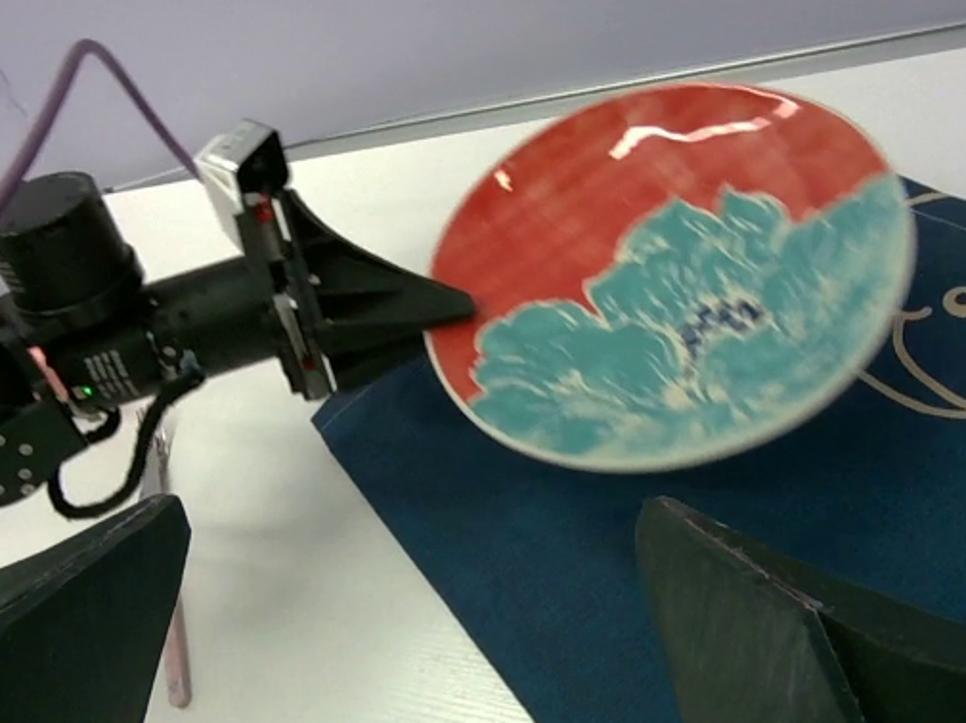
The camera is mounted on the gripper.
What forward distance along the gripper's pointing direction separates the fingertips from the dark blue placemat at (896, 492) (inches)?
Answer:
4.7 in
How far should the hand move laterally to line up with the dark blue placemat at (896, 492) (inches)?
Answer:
9.1 in right
